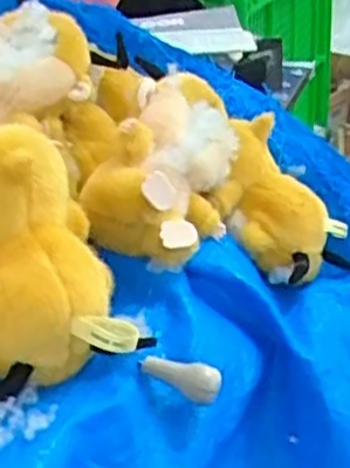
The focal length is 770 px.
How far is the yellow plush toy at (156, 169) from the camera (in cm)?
54.9
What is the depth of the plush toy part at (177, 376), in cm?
44.7
